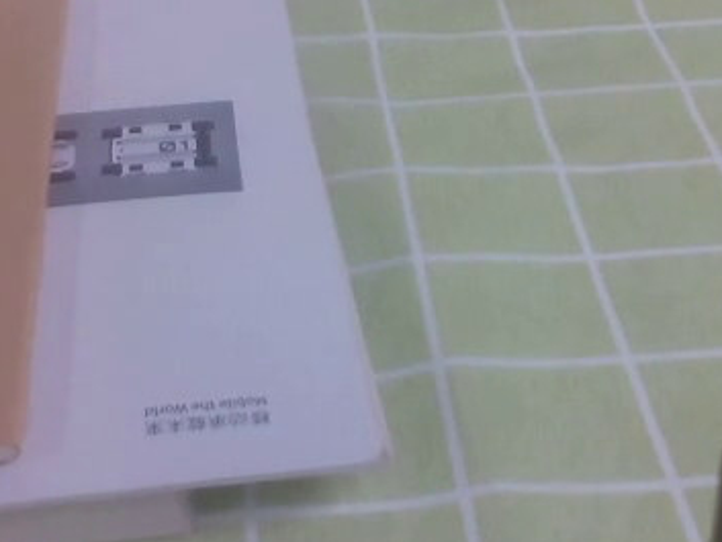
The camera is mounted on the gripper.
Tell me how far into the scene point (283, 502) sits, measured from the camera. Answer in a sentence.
Its depth is about 27.4 centimeters.
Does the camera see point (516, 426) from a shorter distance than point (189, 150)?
Yes.
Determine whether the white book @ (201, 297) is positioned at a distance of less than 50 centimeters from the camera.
Yes.
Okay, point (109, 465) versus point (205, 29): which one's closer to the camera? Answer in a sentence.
Pretty sure it's point (109, 465).
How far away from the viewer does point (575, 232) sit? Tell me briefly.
About 34.4 centimeters.
